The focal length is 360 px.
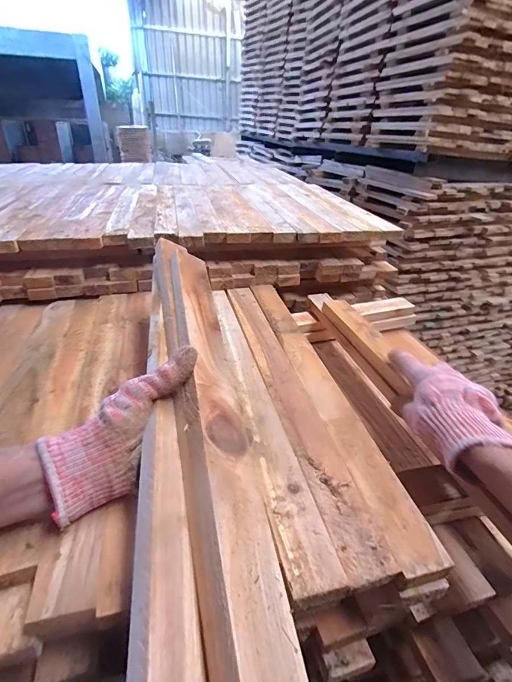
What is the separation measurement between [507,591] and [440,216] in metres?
1.786

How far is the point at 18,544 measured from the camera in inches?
10.60

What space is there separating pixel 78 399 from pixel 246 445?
0.737 feet

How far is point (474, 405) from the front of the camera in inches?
13.55

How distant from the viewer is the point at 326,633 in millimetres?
293

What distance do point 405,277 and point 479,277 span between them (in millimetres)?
525

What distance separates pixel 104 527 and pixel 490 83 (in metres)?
2.148

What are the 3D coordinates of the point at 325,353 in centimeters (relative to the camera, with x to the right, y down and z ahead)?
(12.2, 2.2, 63.9)

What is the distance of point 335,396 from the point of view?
0.422m

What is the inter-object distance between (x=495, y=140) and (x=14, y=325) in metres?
2.125

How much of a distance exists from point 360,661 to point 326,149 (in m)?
2.777

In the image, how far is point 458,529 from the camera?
1.233ft

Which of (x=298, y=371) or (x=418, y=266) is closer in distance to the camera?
(x=298, y=371)

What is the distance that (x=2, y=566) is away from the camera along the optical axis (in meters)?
0.256

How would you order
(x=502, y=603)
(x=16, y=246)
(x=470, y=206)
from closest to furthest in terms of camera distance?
(x=502, y=603)
(x=16, y=246)
(x=470, y=206)

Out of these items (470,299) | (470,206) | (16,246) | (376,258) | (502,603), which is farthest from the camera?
(470,299)

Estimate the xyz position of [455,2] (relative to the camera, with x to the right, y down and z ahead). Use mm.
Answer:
(819, -1391, 1491)

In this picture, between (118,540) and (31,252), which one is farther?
(31,252)

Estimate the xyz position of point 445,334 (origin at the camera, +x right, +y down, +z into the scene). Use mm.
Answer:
(1138, -39, 2185)

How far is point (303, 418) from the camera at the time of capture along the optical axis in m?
0.389

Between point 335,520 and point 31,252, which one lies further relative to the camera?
point 31,252

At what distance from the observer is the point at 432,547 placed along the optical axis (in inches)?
11.05

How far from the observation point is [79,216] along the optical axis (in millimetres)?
704
